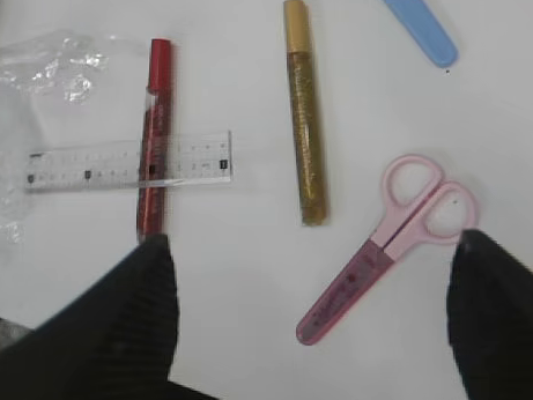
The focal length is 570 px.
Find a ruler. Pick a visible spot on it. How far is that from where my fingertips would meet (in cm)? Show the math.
Where the fingertips would meet: at (309, 248), depth ≈ 12.1 cm
Ruler: at (200, 160), depth ≈ 32.1 cm
Ahead = object depth - fingertip depth = 32.1 - 12.1 = 20.0 cm
Right of the fingertips ≈ -6.3 cm
Down from the fingertips ≈ -0.8 cm
Distance = sqrt(ahead^2 + right^2 + down^2) = sqrt(20.0^2 + (-6.3)^2 + (-0.8)^2) = 21.0 cm
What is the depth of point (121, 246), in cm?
35.3
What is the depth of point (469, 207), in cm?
29.4
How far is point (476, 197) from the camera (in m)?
0.297
